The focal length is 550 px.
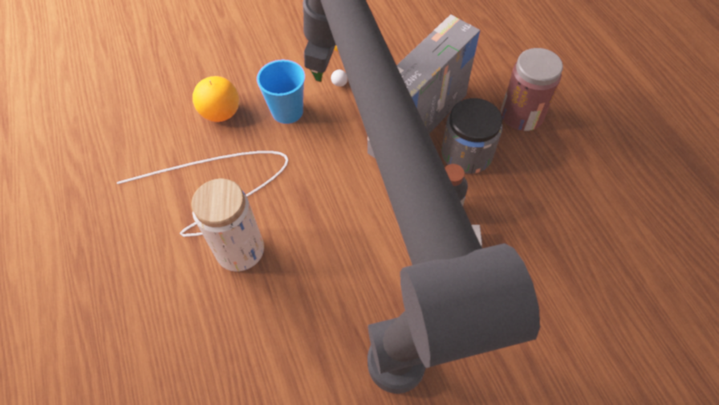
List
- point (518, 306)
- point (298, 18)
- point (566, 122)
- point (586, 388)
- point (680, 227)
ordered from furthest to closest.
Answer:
point (298, 18), point (566, 122), point (680, 227), point (586, 388), point (518, 306)

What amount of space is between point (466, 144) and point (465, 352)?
58.9 cm

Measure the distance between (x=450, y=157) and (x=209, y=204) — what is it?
402 millimetres

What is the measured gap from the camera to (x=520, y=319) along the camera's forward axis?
313 millimetres

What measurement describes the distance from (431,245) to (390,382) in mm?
436

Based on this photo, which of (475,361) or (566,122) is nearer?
(475,361)

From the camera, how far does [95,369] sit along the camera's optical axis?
0.780 m

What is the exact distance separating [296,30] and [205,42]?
0.184 meters

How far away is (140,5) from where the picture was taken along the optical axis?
3.840 ft

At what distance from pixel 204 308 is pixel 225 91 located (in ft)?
1.220

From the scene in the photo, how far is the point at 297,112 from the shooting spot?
98.1 centimetres

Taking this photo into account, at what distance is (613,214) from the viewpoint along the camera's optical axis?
0.895m

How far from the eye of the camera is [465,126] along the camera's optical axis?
864 millimetres

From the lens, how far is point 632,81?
104.0cm

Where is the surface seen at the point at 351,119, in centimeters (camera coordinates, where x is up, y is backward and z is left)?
(15.0, -100.3, 1.4)

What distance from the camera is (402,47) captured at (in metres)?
1.095

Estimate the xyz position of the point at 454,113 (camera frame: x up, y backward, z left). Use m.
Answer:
(0.140, -0.878, -0.150)

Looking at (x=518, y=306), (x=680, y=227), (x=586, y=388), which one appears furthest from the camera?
(x=680, y=227)

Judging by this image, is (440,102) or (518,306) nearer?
(518,306)

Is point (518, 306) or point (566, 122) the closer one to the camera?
point (518, 306)

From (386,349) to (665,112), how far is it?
28.17 inches

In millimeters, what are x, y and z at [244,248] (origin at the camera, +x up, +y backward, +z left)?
(-66, -797, 165)

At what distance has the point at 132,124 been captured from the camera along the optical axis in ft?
3.296
